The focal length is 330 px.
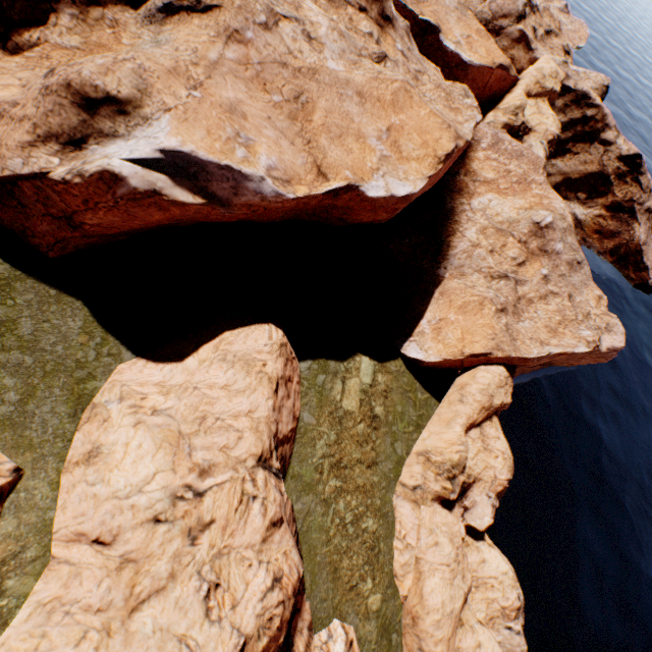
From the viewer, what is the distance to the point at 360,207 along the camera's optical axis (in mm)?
20250

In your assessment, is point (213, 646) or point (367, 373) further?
point (367, 373)

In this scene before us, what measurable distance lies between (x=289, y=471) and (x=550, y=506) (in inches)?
1039

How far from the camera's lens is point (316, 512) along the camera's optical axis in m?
17.9

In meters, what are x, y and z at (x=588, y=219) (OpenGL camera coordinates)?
(42.65, 17.31, -53.00)

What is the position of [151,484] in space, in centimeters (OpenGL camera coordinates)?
(-639, -579, -1191)

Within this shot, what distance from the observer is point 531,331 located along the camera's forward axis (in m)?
28.2

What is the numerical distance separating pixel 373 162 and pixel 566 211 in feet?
85.9

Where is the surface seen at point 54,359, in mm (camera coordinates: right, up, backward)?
(-11184, -1364, -13430)

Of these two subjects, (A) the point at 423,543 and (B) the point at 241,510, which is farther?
(A) the point at 423,543

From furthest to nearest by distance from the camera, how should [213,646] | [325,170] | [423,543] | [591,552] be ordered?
[591,552], [423,543], [325,170], [213,646]

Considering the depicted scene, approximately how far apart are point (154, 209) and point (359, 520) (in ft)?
64.4

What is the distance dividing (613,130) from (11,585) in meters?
76.9

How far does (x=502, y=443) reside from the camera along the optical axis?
2472 cm

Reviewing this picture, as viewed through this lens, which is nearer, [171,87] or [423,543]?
[171,87]

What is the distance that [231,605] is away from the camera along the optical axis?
11.5m

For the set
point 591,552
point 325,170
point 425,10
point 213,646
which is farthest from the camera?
point 425,10

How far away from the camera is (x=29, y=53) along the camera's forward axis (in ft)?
48.3

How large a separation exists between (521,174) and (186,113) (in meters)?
35.5

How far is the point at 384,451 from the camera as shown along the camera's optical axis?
22.5 m

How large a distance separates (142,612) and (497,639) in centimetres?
2431

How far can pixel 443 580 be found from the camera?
19.3 meters

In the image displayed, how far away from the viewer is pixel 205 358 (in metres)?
16.0
